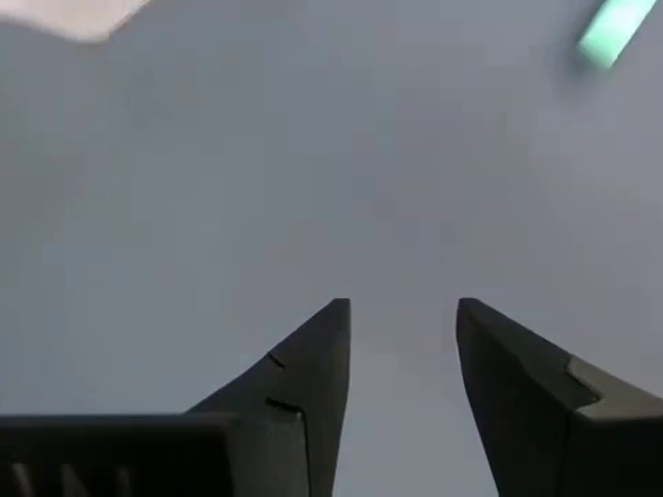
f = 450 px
**Question:** What distance is the spot at <68, 257> from the camera at in centimetres? Roughly is fine.
**Answer:** Around 23 cm

**Question:** Estimate depth: the spot at <28, 73>. (in centimetres) Roughly is fine.
**Answer:** Around 23 cm

**Question:** Give me the range from the camera to the spot at <334, 271>. (in centimetres) Roughly is fine.
**Answer:** Around 22 cm

**Question:** the spot at <445, 349> further than 8.6 cm from cam
**Answer:** Yes

**Question:** How distant is the spot at <330, 174> from the spot at <312, 130> in centimetres? Roughly is fine.
**Answer:** Around 2 cm

**Question:** Estimate depth: the spot at <330, 174>. (in centimetres) Roughly is fine.
**Answer:** Around 22 cm

